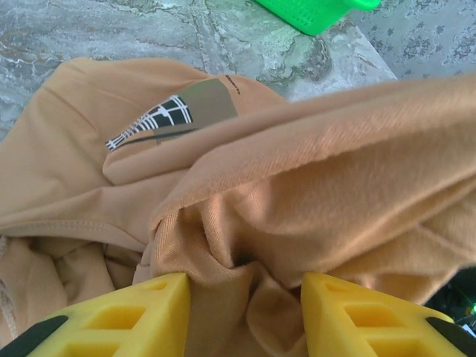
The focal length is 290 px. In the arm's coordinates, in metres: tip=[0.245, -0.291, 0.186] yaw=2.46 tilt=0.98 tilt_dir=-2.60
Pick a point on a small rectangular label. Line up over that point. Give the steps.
Small rectangular label: at (167, 113)
Spot straight below the gripper: (243, 289)
Error right in the picture ~ -0.017 m
Error up in the picture ~ 0.140 m
Picture right, in the arm's axes = (cos(yaw), sin(yaw)) = (cos(2.46), sin(2.46)) = (-0.777, 0.630)
Picture up, in the arm's axes = (-sin(yaw), cos(yaw)) = (-0.630, -0.777)
Move = error right * picture right + error up * picture up = -0.017 * (-0.777, 0.630) + 0.140 * (-0.630, -0.777) = (-0.075, -0.119) m
New position = tip + move = (0.245, -0.291) + (-0.075, -0.119) = (0.170, -0.410) m
Length of the move = sqrt((-0.075)**2 + (-0.119)**2) = 0.141 m
Lined up to begin with (within 0.02 m)? 0.141 >= 0.02, so no
